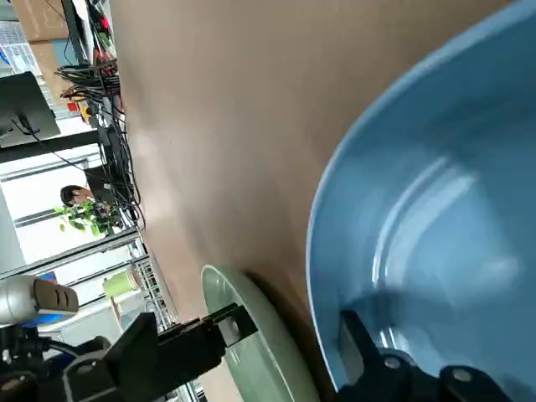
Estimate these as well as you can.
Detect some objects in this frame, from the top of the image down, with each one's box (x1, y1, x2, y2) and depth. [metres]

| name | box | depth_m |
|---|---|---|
| black cable bundle | [54, 59, 121, 103] | 0.609 |
| black monitor | [0, 72, 60, 148] | 0.833 |
| black cable bundle | [100, 103, 146, 229] | 1.005 |
| green bowl | [202, 265, 319, 402] | 0.327 |

